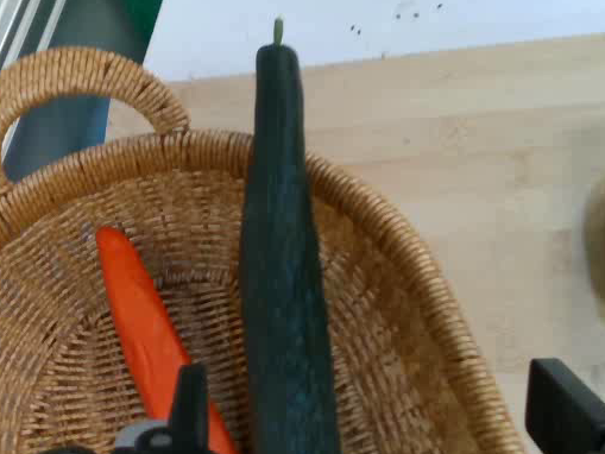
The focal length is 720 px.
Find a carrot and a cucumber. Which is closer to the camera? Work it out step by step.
Carrot: at (153, 352), depth ≈ 33.2 cm
Cucumber: at (294, 420), depth ≈ 27.6 cm
Depths: 27.6 < 33.2
Closer: cucumber
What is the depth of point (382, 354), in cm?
32.1
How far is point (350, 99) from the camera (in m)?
0.433
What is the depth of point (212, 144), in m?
0.348
